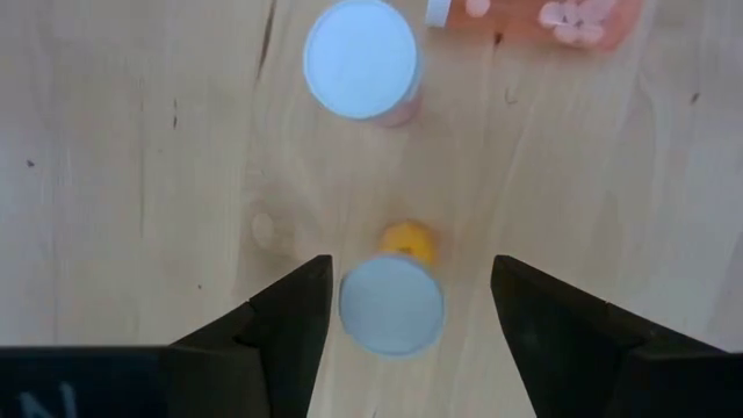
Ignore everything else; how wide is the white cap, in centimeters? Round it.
Probably around 3 cm.

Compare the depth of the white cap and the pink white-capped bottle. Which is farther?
The more distant is the white cap.

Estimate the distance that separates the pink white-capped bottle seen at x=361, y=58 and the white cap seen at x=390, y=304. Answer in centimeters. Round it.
It's about 8 cm.

